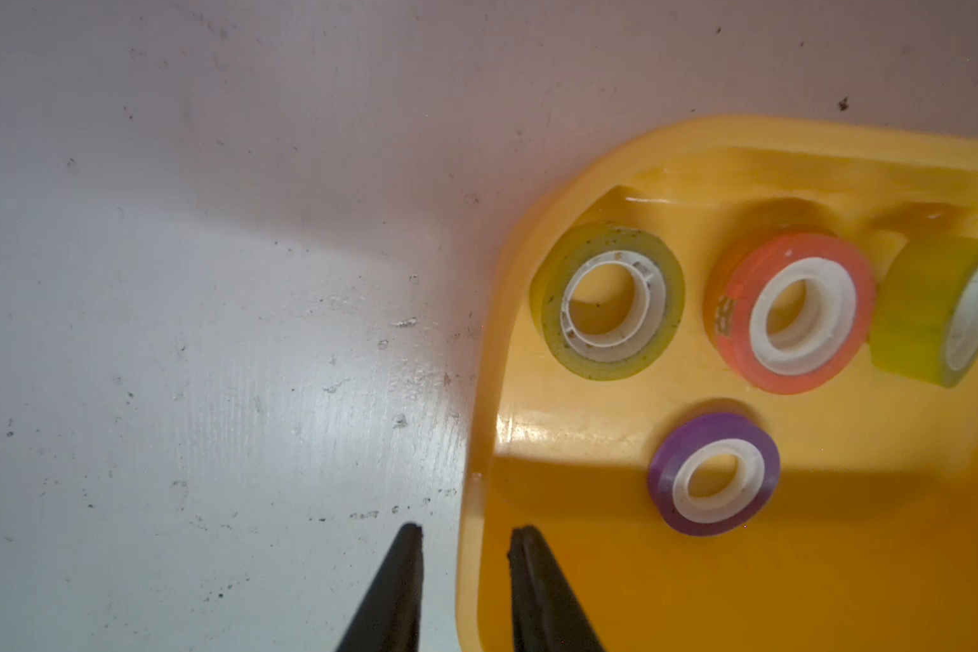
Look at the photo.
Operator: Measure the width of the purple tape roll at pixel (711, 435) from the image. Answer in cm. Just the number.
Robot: 5.3
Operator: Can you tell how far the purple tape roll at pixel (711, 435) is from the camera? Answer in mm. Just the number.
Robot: 174
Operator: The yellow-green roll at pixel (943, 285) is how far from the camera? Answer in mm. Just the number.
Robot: 145
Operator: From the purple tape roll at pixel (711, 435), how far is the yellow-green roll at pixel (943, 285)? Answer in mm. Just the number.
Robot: 89
